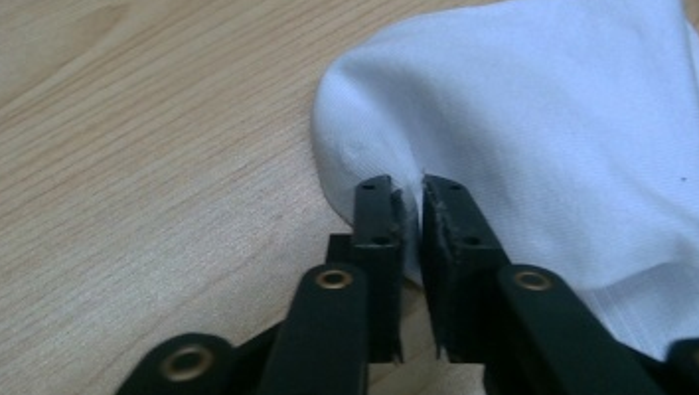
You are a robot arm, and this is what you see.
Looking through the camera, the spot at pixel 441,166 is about 98 millimetres away.
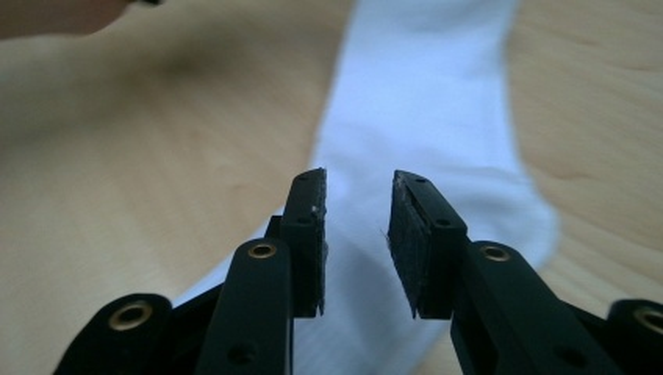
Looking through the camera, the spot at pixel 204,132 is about 183 millimetres away.
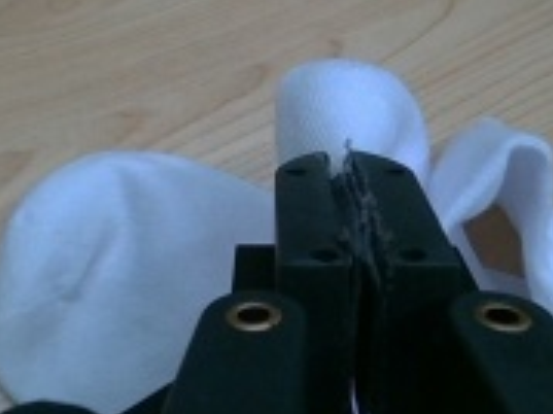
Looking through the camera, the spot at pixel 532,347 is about 68 millimetres away.
